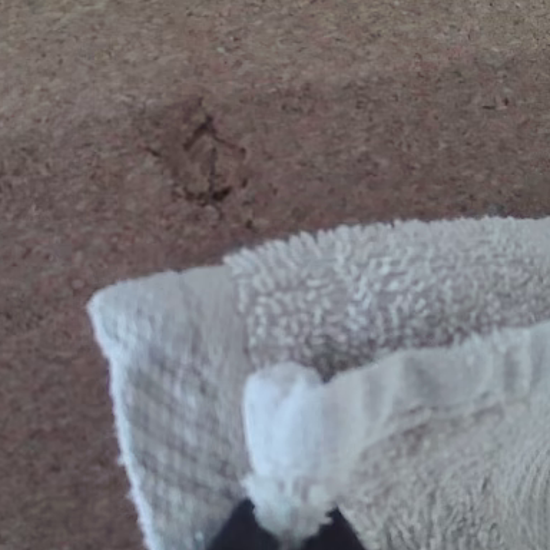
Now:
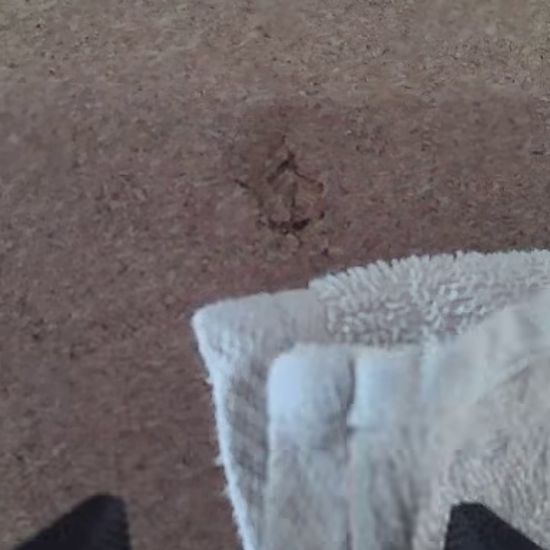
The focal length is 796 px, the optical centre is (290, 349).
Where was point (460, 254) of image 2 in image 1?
[398, 223]
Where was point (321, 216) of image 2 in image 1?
[244, 185]
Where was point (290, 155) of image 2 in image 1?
[207, 118]
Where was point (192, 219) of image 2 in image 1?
[100, 194]
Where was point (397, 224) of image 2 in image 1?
[330, 190]
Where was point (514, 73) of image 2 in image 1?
[460, 22]
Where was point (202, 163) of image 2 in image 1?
[110, 132]
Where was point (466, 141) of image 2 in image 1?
[406, 96]
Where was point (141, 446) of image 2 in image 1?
[52, 447]
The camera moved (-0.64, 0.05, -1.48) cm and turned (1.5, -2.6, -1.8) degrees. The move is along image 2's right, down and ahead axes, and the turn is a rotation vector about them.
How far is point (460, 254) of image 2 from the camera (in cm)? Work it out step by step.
In image 1: (398, 223)
Lens distortion: small
Corrected for the turn = (398, 223) rotated by (-1.5, 2.6, 1.8) degrees = (438, 247)
Disparity in x = 438 - 460 = -22 px
Pixels from centre = 438 - 290 = 148 px
Depth = (focal length × move right - pixels from centre × move ahead) / disparity = (796 × (-0.64) - 148 × (-1.48)) / (-22) = (-509.44 - (-219.04)) / (-22) = -290.4 / (-22) = 13.2 cm
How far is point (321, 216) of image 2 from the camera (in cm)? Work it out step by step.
In image 1: (244, 185)
Lens distortion: small
Corrected for the turn = (244, 185) rotated by (-1.5, 2.6, 1.8) degrees = (285, 206)
Disparity in x = 285 - 321 = -36 px
Pixels from centre = 285 - 290 = -5 px
Depth = (focal length × move right - pixels from centre × move ahead) / disparity = (796 × (-0.64) - (-5) × (-1.48)) / (-36) = (-509.44 - 7.4) / (-36) = -516.84 / (-36) = 14.4 cm
